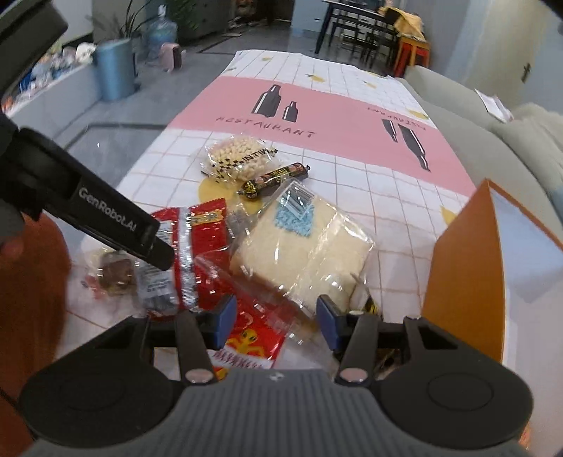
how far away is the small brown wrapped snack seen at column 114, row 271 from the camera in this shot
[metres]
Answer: approximately 0.189 m
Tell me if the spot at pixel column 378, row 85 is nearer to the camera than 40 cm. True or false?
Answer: false
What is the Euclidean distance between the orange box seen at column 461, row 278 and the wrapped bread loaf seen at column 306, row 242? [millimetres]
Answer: approximately 140 mm
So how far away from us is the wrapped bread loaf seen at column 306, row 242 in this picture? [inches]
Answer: approximately 8.7 in
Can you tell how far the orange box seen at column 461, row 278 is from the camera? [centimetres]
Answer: approximately 18.3 cm
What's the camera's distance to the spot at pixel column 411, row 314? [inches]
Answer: approximately 9.0 in
